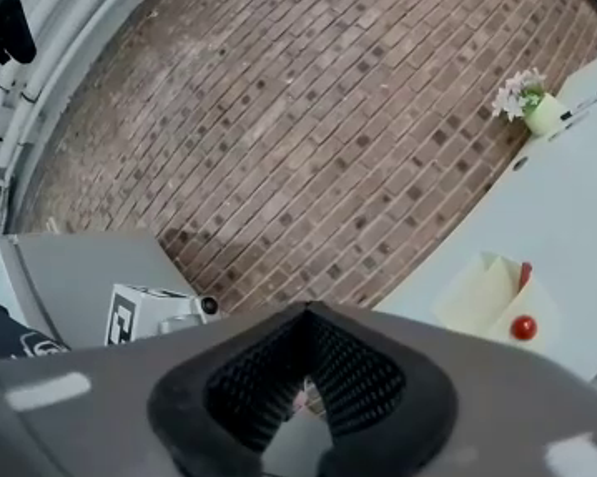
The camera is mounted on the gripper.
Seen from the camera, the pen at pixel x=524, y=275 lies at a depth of 23.7 cm.
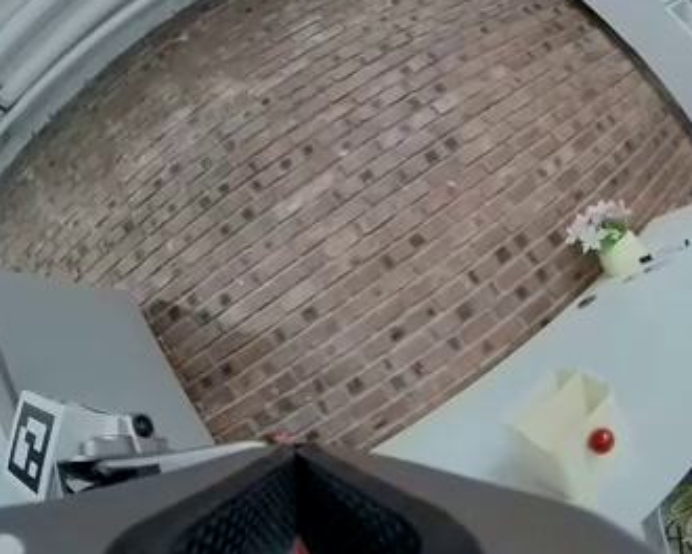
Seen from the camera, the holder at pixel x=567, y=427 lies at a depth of 34.5 cm.
